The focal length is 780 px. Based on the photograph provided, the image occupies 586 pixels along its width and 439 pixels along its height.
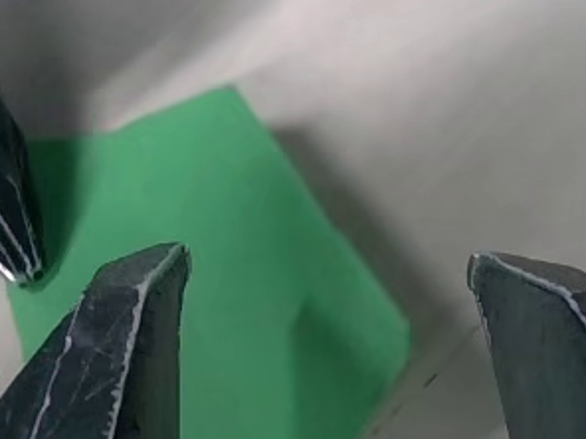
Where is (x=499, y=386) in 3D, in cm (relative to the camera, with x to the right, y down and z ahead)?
(2.8, 2.3, 10.7)

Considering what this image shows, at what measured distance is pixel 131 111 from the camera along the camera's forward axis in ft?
0.587

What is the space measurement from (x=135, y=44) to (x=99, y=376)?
13.7 centimetres

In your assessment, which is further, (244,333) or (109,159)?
(109,159)

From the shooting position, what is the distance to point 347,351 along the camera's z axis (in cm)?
12.5

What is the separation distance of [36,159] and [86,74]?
2.6 cm

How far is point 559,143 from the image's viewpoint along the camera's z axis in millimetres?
130

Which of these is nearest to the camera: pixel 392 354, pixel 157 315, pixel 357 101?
pixel 157 315

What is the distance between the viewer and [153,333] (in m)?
0.079

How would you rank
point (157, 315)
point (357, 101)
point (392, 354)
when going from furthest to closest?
point (357, 101) → point (392, 354) → point (157, 315)

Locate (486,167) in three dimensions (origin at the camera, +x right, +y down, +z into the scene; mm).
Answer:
(33, -9, 133)

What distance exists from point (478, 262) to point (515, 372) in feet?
0.089

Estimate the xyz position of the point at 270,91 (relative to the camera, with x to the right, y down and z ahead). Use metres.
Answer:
(-0.005, -0.027, 0.163)

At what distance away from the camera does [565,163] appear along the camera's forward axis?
12.8cm

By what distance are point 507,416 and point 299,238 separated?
5.3 cm

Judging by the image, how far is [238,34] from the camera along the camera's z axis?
176 mm

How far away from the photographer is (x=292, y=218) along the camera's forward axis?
0.143 m

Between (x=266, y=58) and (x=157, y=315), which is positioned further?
(x=266, y=58)

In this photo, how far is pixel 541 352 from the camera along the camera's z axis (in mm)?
84

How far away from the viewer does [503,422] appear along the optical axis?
0.110 m

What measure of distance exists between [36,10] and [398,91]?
0.122 metres

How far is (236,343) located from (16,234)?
0.061 metres
